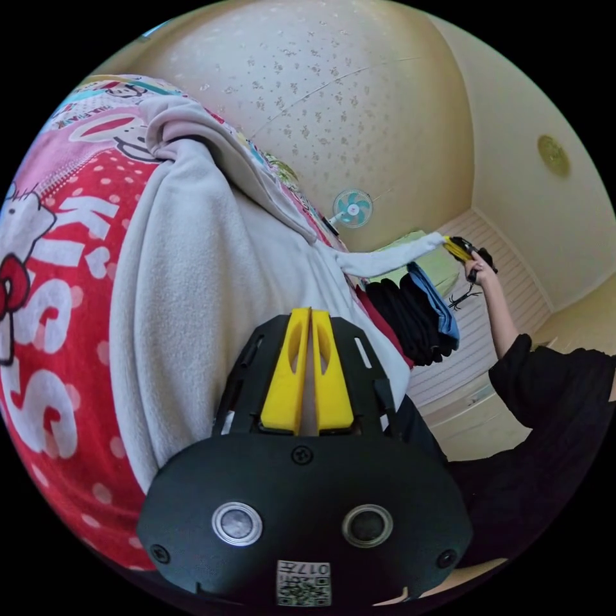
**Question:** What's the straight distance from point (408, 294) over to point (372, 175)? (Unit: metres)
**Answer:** 1.46 m

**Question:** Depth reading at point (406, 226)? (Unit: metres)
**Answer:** 1.94 m

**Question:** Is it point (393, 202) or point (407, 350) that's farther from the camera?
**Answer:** point (393, 202)

